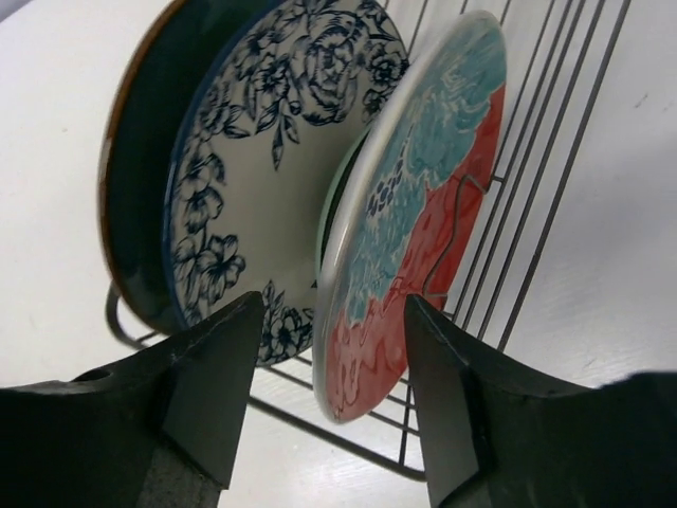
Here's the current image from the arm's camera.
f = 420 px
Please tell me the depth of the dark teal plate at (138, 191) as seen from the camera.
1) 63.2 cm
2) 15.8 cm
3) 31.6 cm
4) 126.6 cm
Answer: 2
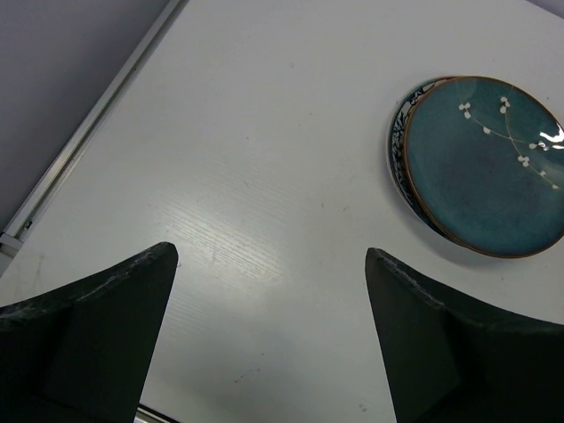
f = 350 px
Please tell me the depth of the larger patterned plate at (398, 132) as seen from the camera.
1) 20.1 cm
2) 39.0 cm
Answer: 2
